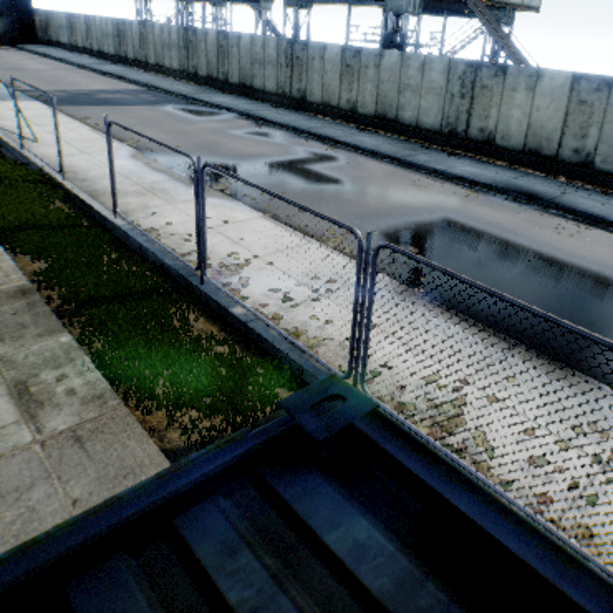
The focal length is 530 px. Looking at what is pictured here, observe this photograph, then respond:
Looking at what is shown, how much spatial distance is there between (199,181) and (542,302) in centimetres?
645

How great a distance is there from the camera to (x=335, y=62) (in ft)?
76.5

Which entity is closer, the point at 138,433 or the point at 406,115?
the point at 138,433

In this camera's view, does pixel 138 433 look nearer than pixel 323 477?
No

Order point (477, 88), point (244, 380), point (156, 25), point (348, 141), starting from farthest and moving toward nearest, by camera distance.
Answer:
point (156, 25), point (348, 141), point (477, 88), point (244, 380)

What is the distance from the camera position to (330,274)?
385 inches

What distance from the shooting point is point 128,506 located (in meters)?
1.60

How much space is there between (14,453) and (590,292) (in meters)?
9.56

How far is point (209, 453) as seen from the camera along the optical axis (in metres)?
1.78

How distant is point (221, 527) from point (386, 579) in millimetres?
495

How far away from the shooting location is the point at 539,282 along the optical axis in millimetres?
10269

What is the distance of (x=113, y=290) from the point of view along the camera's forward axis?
8.96 metres

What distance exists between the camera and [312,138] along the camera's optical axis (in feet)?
69.9

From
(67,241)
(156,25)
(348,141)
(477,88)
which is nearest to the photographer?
(67,241)

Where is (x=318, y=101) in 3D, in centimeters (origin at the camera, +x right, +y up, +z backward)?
(63, 1012, -2499)

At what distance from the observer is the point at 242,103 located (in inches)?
1071

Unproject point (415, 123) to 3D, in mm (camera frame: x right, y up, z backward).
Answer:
(4519, 7638, -20882)

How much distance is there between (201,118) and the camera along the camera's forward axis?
2381 cm

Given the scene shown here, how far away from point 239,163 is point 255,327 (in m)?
10.5

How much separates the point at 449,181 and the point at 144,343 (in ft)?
39.6

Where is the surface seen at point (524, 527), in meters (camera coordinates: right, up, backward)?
(0.62, -0.61, -1.55)

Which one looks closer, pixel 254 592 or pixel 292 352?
pixel 254 592

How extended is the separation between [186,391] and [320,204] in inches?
319
